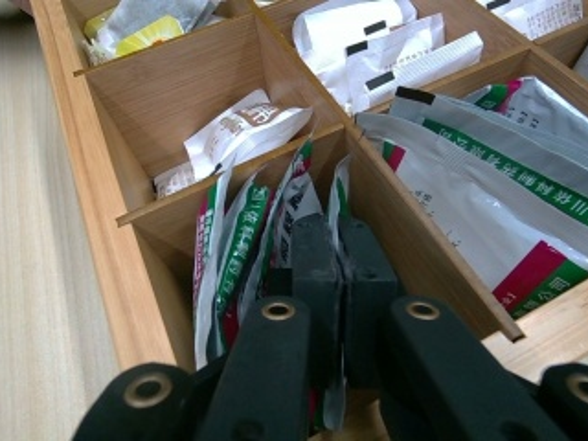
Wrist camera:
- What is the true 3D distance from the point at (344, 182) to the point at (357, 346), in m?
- Around 0.053 metres.
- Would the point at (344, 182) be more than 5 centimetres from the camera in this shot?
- Yep.
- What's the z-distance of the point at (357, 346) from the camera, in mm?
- Around 79 millimetres.
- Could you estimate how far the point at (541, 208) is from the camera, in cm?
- Around 10.0 centimetres.
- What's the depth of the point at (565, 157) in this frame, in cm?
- Around 10.2 centimetres.
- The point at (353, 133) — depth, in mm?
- Around 116 millimetres.
